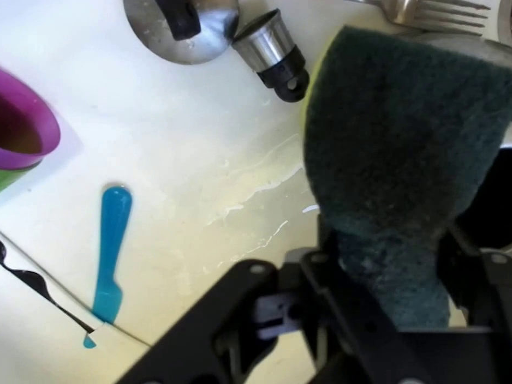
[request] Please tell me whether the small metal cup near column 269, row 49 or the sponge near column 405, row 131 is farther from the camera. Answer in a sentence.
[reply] Comparing how far the small metal cup near column 269, row 49 and the sponge near column 405, row 131 are from the camera, the farther is the small metal cup.
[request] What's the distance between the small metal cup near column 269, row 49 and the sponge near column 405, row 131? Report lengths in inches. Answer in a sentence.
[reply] The sponge near column 405, row 131 lies at a distance from the small metal cup near column 269, row 49 of about 7.2 inches.
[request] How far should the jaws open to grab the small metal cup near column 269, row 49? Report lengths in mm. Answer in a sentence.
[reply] The real-world width of the small metal cup near column 269, row 49 is close to 36 millimeters.
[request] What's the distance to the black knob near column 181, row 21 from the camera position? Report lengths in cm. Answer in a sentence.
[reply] Looking through the camera, the black knob near column 181, row 21 is about 24.2 centimeters away.
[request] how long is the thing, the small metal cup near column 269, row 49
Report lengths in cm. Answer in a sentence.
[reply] From one end to the other, the small metal cup near column 269, row 49 is roughly 6.3 centimeters.
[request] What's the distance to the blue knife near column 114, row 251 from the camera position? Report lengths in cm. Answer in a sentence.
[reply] Looking through the camera, the blue knife near column 114, row 251 is about 34.7 centimeters away.
